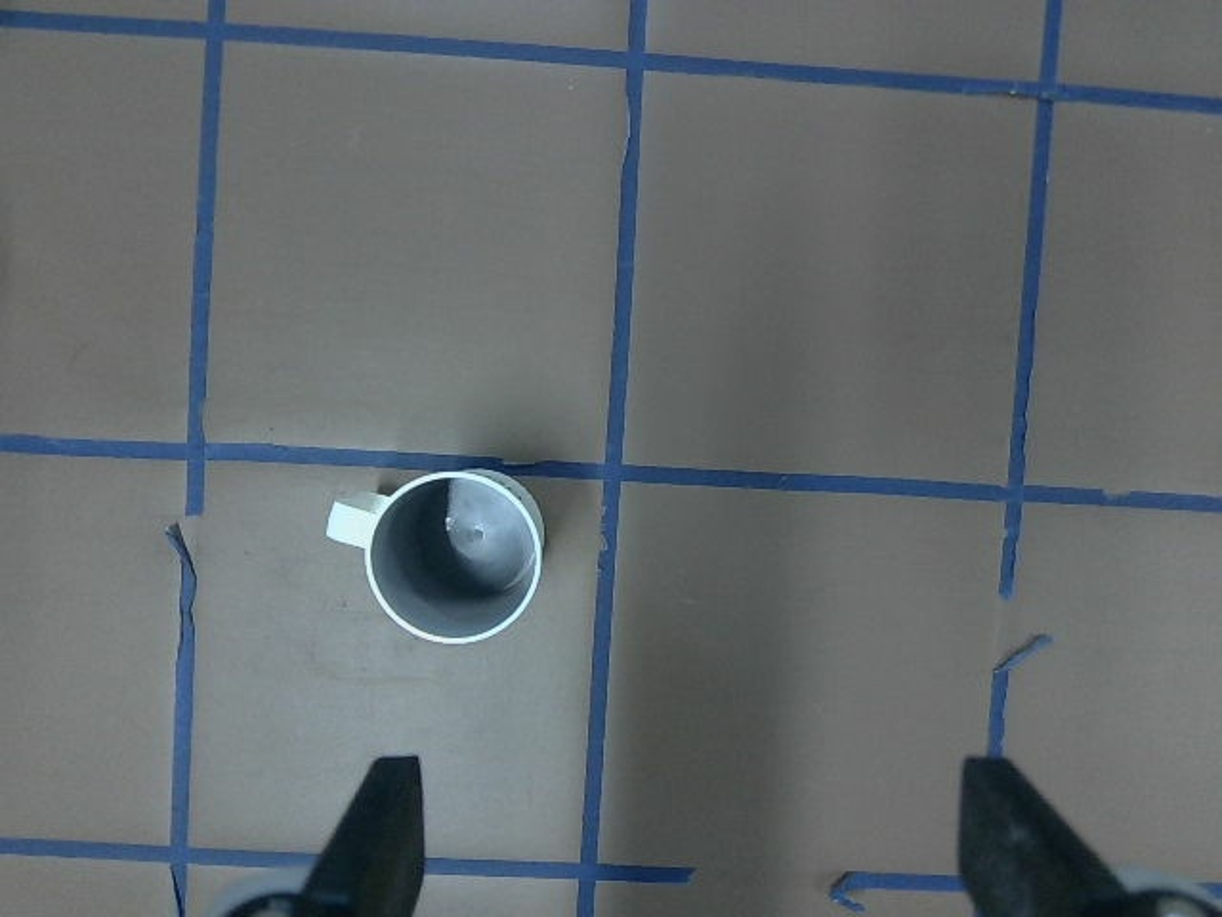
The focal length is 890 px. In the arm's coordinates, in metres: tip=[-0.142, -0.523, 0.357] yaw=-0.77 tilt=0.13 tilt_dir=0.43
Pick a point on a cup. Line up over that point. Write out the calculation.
Cup: at (457, 558)
Where the gripper would land: (614, 566)
Error right in the image ≈ -0.093 m
Error up in the image ≈ 0.006 m
Image right, in the arm's axes = (cos(yaw), sin(yaw)) = (cos(-0.77), sin(-0.77)) = (0.718, -0.696)
Image up, in the arm's axes = (-sin(yaw), cos(yaw)) = (0.696, 0.718)
Move = error right * image right + error up * image up = -0.093 * (0.718, -0.696) + 0.006 * (0.696, 0.718) = (-0.063, 0.069) m
Target = tip + move = (-0.142, -0.523) + (-0.063, 0.069) = (-0.205, -0.454) m
Distance to move = sqrt((-0.063)^2 + 0.069^2) = 0.093 m
Already lined up (within 0.02 m)? 0.093 >= 0.02, so no
